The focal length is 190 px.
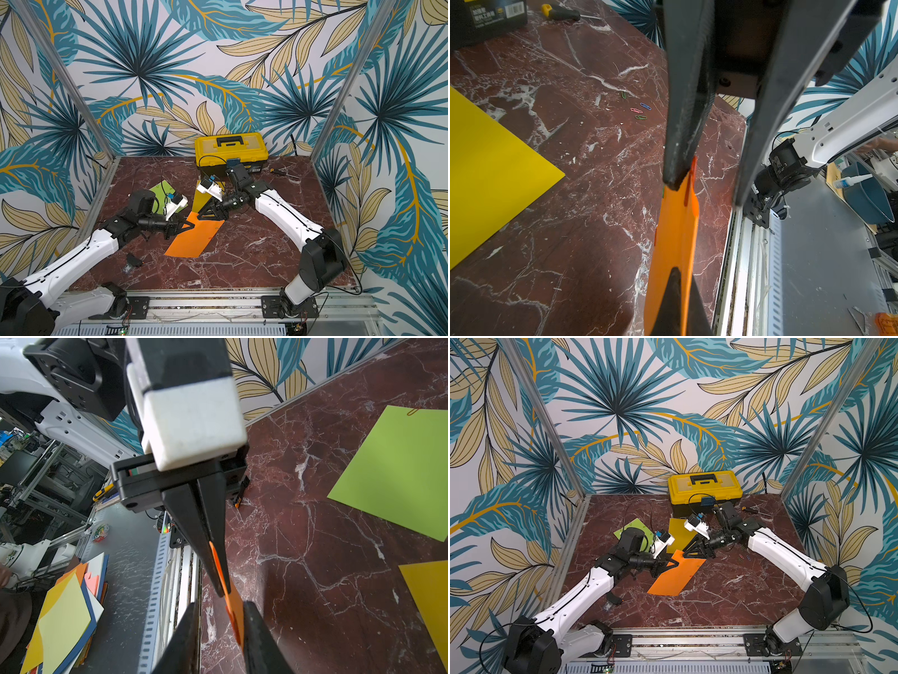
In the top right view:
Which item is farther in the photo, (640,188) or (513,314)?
(640,188)

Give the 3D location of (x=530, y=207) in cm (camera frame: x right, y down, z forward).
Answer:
(-19.0, 4.8, 25.6)

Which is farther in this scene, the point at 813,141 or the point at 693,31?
the point at 813,141

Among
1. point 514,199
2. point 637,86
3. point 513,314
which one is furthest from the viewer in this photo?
point 637,86

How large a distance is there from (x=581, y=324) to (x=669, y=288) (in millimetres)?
217

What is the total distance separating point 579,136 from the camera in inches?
13.33

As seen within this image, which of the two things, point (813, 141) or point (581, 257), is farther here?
point (813, 141)

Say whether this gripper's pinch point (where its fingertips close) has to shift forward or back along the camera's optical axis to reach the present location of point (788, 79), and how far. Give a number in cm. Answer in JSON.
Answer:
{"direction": "back", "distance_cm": 3.3}

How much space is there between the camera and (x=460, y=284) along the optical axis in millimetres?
198

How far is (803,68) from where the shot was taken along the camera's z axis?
6.1cm

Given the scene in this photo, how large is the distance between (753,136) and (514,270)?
0.286 metres

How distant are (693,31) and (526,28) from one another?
0.512 m

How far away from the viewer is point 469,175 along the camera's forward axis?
244 mm

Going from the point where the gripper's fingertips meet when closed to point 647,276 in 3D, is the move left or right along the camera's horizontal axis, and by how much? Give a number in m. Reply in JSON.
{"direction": "left", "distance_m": 0.042}

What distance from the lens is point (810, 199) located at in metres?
0.581

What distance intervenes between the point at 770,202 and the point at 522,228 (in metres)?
0.473

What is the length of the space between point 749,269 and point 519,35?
2.071 ft

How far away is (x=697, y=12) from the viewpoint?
2.79 inches

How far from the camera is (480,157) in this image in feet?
0.848

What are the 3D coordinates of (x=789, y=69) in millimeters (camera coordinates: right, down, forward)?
(39, -31, 63)

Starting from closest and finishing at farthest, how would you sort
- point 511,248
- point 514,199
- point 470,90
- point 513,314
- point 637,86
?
point 513,314 < point 511,248 < point 514,199 < point 470,90 < point 637,86

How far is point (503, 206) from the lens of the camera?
9.60 inches

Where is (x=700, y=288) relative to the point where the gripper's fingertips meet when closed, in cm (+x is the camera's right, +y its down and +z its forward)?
(3.9, 13.2, 20.7)

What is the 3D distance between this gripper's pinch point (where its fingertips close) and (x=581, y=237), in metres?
0.218

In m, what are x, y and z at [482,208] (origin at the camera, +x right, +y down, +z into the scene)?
(-0.229, 0.046, 0.234)

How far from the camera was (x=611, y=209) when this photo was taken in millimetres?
303

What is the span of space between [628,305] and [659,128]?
31.9 cm
